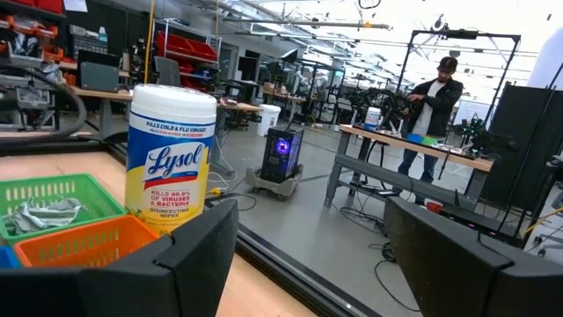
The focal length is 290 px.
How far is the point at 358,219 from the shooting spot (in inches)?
104.08

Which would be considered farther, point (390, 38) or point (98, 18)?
point (390, 38)

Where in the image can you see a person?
[432, 111]

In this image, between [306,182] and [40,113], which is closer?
[40,113]

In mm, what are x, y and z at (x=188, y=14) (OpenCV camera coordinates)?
(-1563, -2399, 4682)

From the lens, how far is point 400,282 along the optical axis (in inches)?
73.37

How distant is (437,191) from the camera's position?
2.150 m

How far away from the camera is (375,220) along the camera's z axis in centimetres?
268.9

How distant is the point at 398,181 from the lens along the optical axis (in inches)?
90.24

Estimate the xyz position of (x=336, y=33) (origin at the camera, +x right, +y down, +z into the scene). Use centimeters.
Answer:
(92.0, -216.6, 489.4)

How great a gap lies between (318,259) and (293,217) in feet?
1.868

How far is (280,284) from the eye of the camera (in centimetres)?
38.1

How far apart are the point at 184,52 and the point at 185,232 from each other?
4330 mm

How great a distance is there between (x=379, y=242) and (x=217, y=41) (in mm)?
4133

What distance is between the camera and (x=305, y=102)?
198.46 inches

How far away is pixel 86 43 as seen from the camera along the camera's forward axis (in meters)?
3.152

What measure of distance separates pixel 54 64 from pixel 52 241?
100.72 inches

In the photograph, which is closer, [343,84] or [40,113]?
[40,113]
